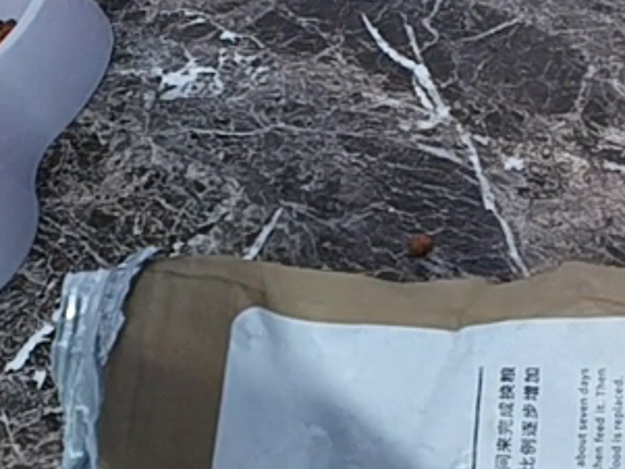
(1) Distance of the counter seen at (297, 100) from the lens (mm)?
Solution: 323 mm
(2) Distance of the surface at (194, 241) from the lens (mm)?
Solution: 287 mm
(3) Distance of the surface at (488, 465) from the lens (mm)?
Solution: 132 mm
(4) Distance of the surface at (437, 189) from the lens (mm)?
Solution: 290 mm
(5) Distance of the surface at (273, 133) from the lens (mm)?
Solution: 314 mm
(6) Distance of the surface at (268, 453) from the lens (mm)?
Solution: 133 mm
